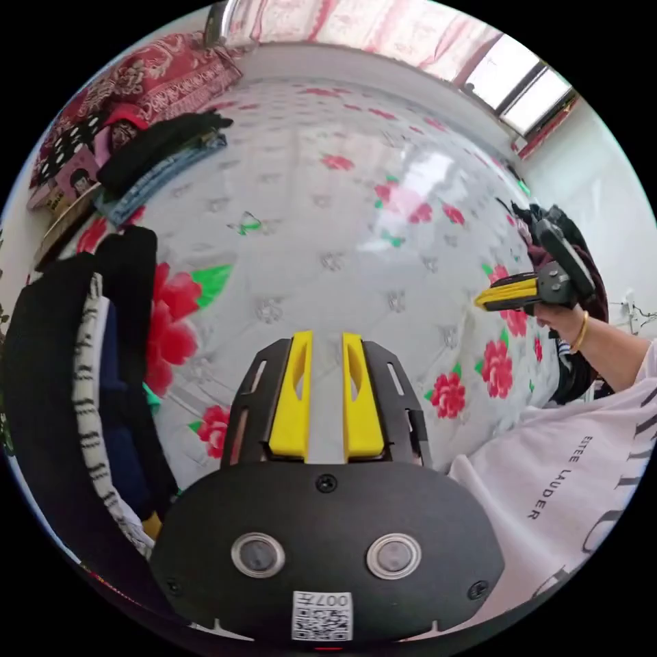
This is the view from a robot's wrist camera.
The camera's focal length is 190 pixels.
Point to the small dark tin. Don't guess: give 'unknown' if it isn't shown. unknown
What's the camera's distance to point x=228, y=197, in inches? 9.5
